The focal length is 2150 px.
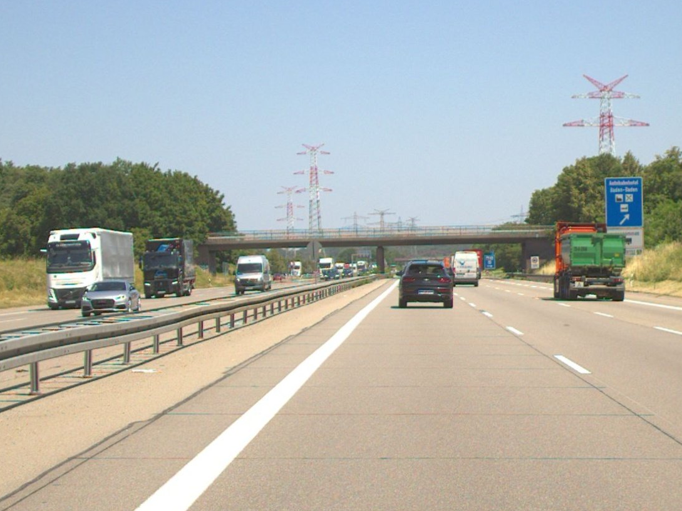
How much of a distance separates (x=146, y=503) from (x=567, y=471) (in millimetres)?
3528

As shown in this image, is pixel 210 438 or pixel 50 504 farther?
pixel 210 438

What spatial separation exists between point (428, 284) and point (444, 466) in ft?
198

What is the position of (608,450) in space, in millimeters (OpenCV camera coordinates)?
(2189, 1591, 17490)

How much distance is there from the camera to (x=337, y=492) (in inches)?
560

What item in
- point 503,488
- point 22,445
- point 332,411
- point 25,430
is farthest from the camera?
point 332,411

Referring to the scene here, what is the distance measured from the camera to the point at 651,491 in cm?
1431

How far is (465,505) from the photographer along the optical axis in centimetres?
1355

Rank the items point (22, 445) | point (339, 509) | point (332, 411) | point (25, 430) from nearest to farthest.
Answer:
point (339, 509), point (22, 445), point (25, 430), point (332, 411)

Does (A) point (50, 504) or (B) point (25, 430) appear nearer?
(A) point (50, 504)

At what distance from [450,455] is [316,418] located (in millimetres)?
3817

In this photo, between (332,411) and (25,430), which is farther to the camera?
(332,411)

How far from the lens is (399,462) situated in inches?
650

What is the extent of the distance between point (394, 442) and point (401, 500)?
4.38 metres

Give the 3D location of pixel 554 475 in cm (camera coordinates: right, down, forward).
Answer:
(153, 157, 1535)

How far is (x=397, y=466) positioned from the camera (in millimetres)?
15956

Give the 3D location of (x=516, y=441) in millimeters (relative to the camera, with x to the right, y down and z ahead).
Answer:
(1489, 1576, 18165)

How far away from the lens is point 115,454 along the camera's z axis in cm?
1714

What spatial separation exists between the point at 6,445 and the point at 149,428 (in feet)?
5.93

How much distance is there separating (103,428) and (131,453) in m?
2.45

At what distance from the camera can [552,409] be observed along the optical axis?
73.7 ft

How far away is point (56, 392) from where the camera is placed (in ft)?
83.6

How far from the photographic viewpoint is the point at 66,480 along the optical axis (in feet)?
49.4
